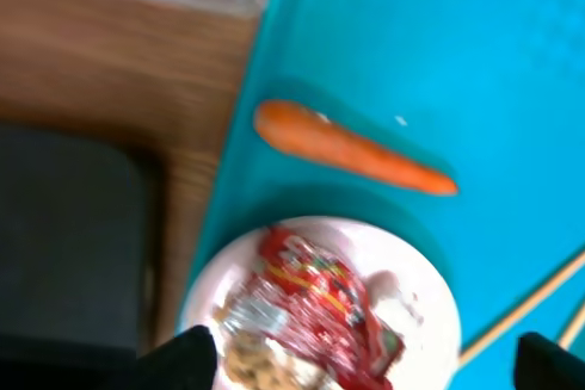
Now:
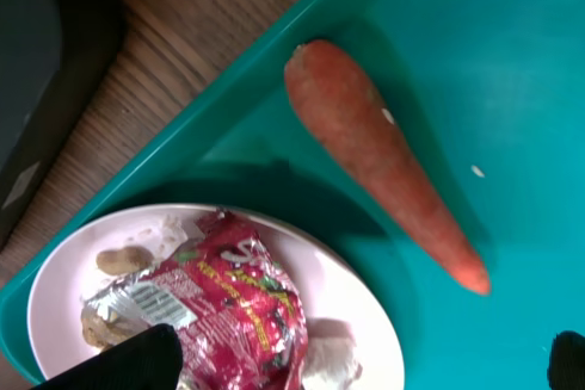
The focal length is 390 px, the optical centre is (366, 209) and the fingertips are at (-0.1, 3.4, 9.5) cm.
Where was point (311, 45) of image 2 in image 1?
[259, 107]
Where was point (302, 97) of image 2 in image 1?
[271, 135]
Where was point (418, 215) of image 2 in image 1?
[376, 163]
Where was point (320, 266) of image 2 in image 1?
[345, 234]
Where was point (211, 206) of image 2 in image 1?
[258, 230]
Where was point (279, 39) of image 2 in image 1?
[242, 115]
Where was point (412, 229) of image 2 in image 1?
[380, 175]
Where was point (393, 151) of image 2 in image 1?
[338, 135]
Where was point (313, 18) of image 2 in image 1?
[252, 93]
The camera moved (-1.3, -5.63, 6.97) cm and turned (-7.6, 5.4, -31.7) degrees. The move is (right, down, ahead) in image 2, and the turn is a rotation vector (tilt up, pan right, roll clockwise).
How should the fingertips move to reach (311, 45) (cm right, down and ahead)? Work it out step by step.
Match in image 1: (259, 107)
Lens distortion: small
Without the rotation = (259, 107) rotated by (7.6, -5.4, 31.7) degrees = (304, -7)
Parallax in y = -7 - 45 = -52 px
Pixels from centre = -7 - 209 = -216 px
Depth = (focal length * move down - pixels from centre * move ahead) / parallax = (390 * (-5.63) - (-216) * 6.97) / (-52) = (-2195.7 - (-1505.52)) / (-52) = -690.18 / (-52) = 13.3 cm
Right of the camera = (x - centre x) * depth / focal length = (311 - 366) * 13.3 / 390 = -1.9 cm
Down from the camera = (y - centre y) * depth / focal length = (45 - 209) * 13.3 / 390 = -5.6 cm
From the fingertips = (right, down, depth) - fingertips = (-1.9, -5.6, 13.3) - (-0.1, 3.4, 9.5) = (-1.8, -9.0, 3.8) cm
Would the fingertips close on that exact spot? no
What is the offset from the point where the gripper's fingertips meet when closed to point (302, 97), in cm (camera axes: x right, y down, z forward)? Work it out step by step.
Match in image 1: (271, 135)
Lens distortion: small
Without the rotation = (271, 135) rotated by (7.6, -5.4, 31.7) degrees = (300, 27)
Parallax in y = 27 - 97 = -70 px
Pixels from centre = 27 - 209 = -182 px
Depth = (focal length * move down - pixels from centre * move ahead) / parallax = (390 * (-5.63) - (-182) * 6.97) / (-70) = (-2195.7 - (-1268.54)) / (-70) = -927.16 / (-70) = 13.2 cm
Right of the camera = (x - centre x) * depth / focal length = (302 - 366) * 13.2 / 390 = -2.2 cm
Down from the camera = (y - centre y) * depth / focal length = (97 - 209) * 13.2 / 390 = -3.8 cm
From the fingertips = (right, down, depth) - fingertips = (-2.2, -3.8, 13.2) - (-0.1, 3.4, 9.5) = (-2.1, -7.2, 3.7) cm
Would the fingertips close on that exact spot? no
